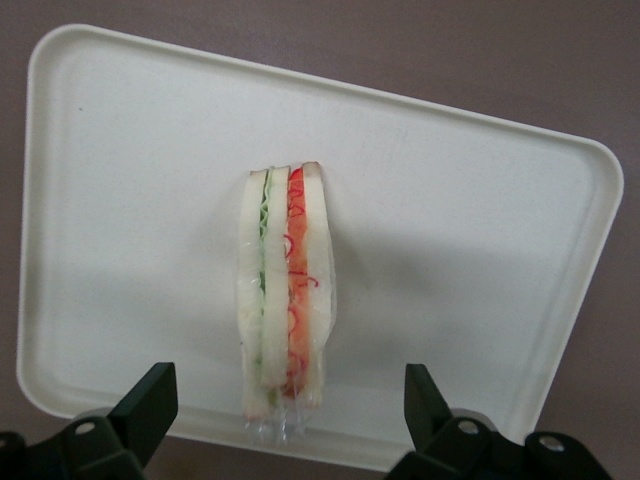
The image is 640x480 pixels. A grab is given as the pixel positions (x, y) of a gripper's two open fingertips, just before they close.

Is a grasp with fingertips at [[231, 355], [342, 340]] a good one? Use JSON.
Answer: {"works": true}

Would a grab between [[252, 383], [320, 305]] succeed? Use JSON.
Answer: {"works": false, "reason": "too_narrow"}

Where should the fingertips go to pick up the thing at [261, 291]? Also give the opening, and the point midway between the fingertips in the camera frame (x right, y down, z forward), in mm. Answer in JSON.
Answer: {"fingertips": [[224, 290], [351, 285]], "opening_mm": 73, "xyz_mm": [-20, 25, 224]}

